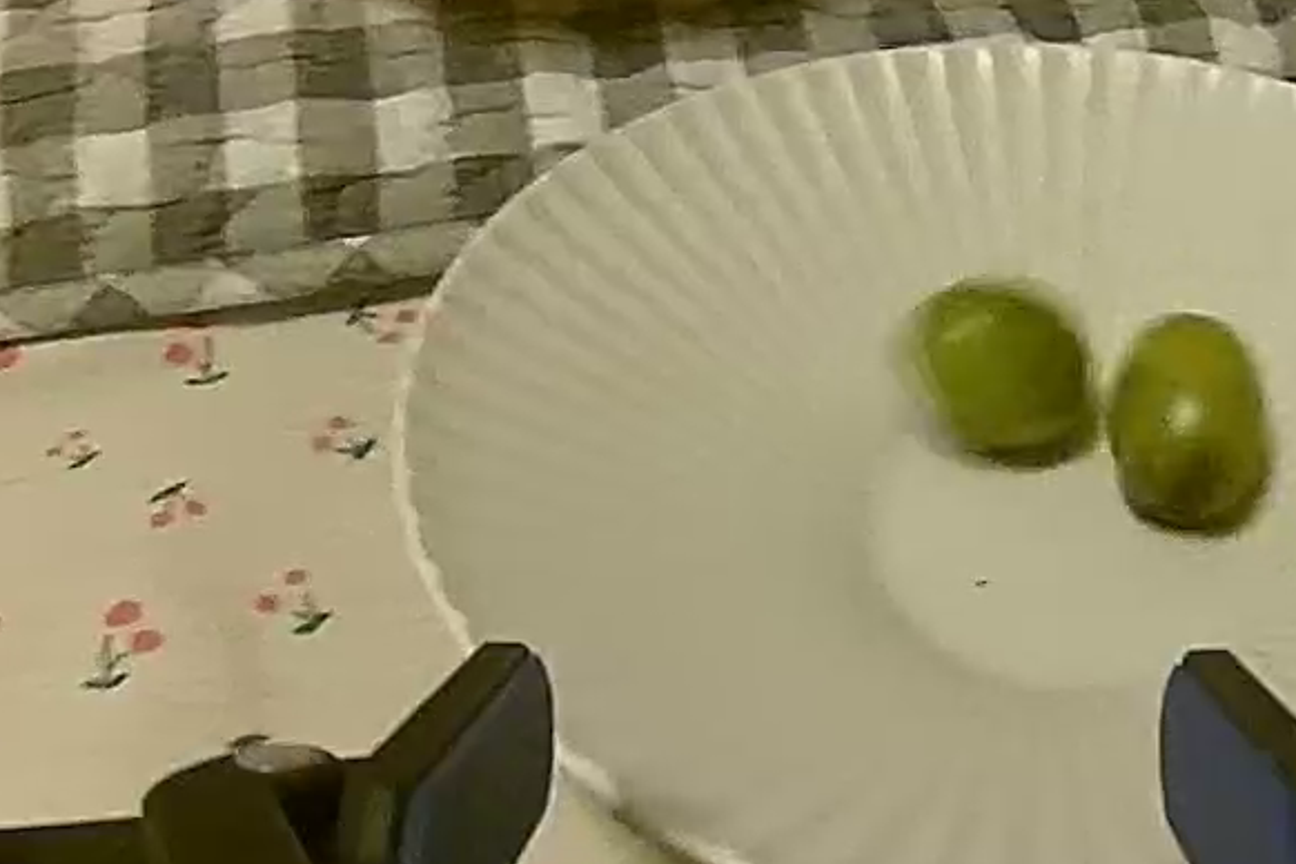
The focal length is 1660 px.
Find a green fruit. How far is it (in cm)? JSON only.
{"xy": [1194, 448], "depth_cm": 26.9}
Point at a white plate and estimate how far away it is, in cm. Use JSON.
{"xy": [874, 669], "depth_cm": 24.4}
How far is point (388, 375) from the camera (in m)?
0.31
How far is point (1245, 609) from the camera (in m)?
0.26
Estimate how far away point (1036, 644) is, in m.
0.26
